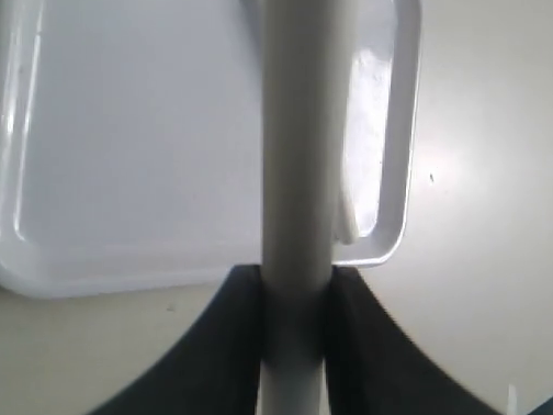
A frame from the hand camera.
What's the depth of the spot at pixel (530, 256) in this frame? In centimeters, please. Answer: It's roughly 52.1 centimeters from the lens.
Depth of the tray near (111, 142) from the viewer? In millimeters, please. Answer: It's about 233 millimeters away.
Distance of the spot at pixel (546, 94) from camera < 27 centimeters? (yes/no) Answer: no
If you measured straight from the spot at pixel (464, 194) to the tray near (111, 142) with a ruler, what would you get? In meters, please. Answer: roughly 0.296 meters
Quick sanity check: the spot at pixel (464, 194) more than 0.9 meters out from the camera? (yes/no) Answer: no
